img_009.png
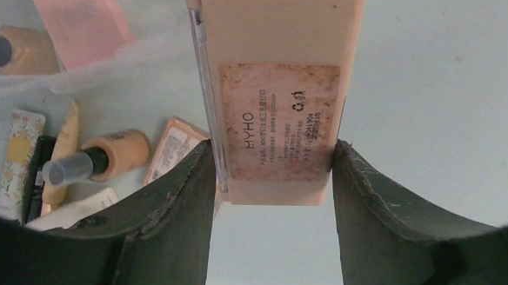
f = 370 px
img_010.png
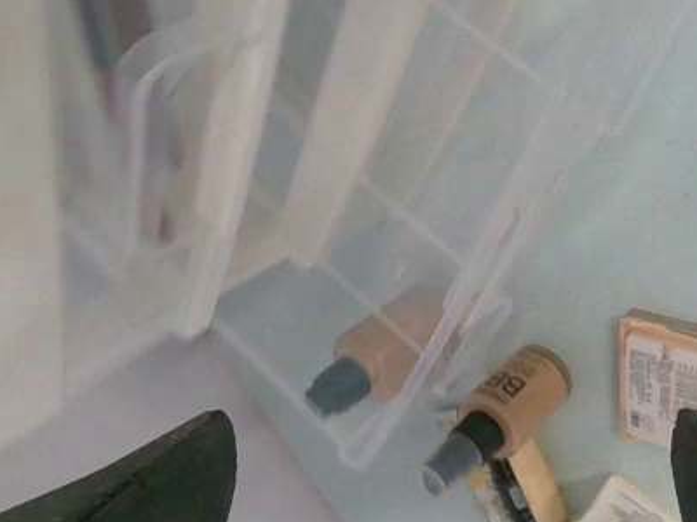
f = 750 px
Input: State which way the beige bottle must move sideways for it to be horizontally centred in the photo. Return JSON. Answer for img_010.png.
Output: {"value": "left"}
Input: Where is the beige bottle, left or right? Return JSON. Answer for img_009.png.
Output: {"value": "left"}
